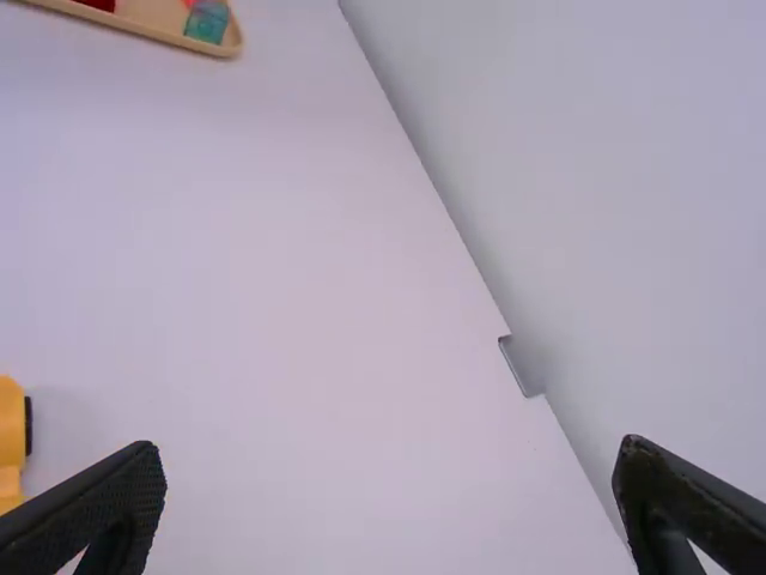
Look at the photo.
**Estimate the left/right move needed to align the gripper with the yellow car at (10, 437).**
15.3 centimetres left, roughly.

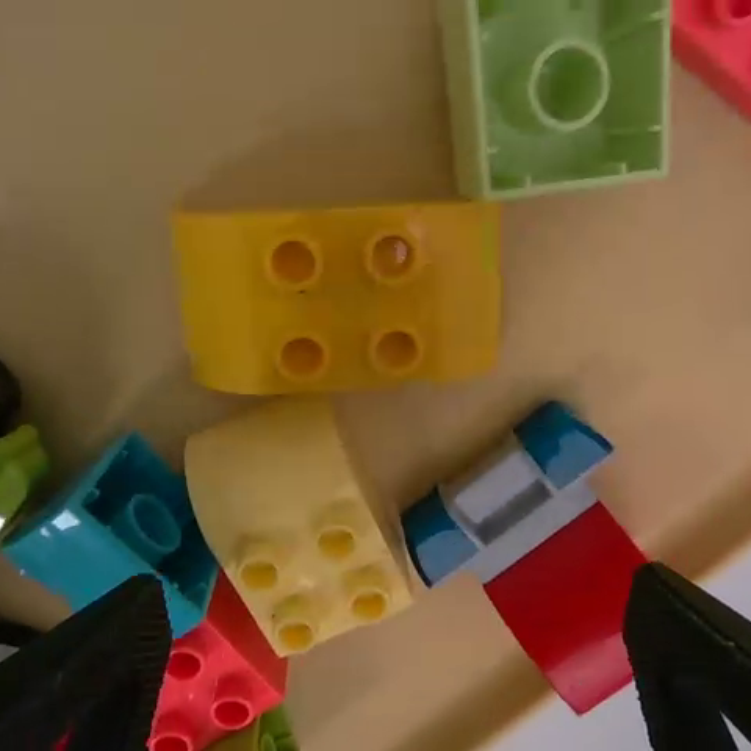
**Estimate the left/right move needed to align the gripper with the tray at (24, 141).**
7.0 centimetres left, roughly.

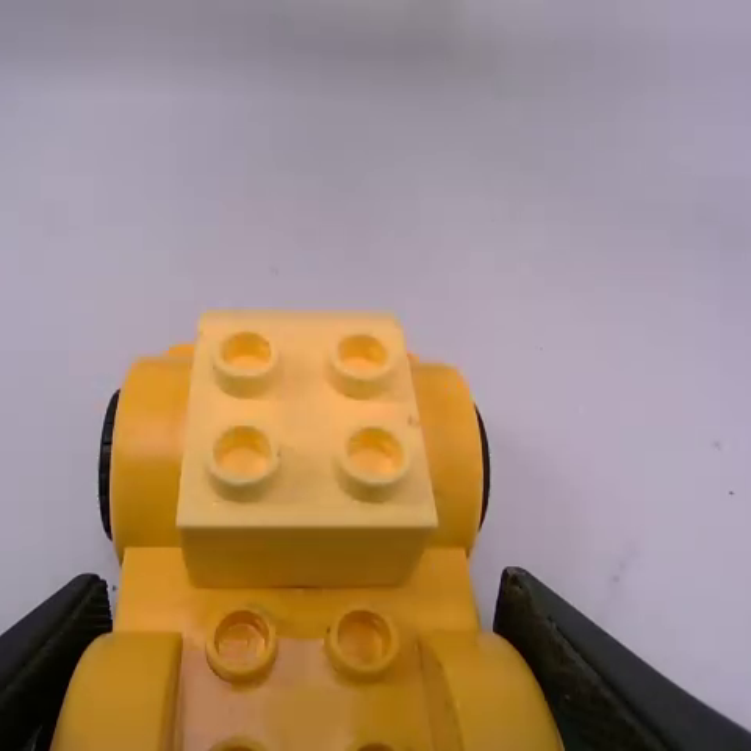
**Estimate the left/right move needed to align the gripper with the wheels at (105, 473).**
2.9 centimetres left, roughly.

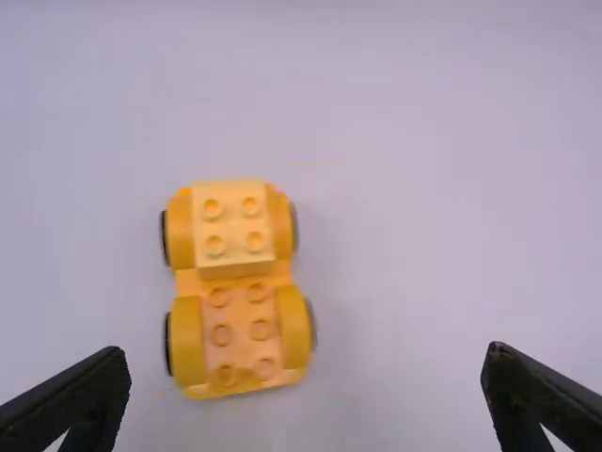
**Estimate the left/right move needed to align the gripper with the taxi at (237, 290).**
2.7 centimetres left, roughly.

